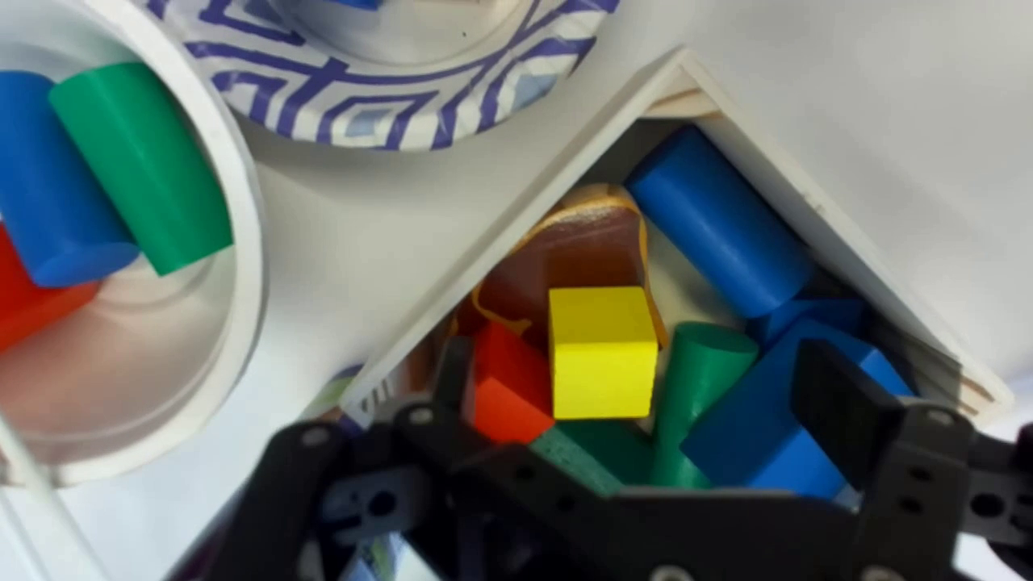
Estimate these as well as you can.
gripper aperture needed for the yellow cube at (604, 356)? Give it in mm. -> Maybe 31 mm.
Find the real distance, not the image one, between the yellow cube at (604, 356) and the plate at (362, 114). Give it in mm. -> Around 99 mm, point to point.
Camera distance of the plate at (362, 114)? Give it in mm. -> The camera is 172 mm from the plate at (362, 114).
I want to know how far the yellow cube at (604, 356) is from the camera. Give it in mm. -> Maybe 170 mm.
